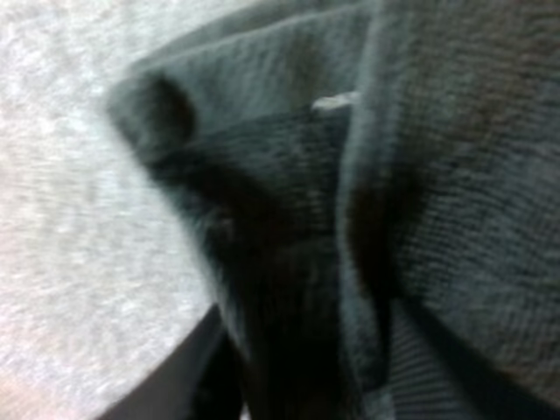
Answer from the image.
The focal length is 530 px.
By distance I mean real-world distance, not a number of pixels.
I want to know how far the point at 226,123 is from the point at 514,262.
My estimate is 7.1 cm.
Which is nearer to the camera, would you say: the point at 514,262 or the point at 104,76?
The point at 514,262 is closer.
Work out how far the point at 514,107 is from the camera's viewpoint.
Looks like 10.8 cm.
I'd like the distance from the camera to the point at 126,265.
It's 17.5 cm away.
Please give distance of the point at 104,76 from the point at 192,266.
About 6.1 cm, straight-line.
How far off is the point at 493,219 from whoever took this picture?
It's 11.4 cm away.
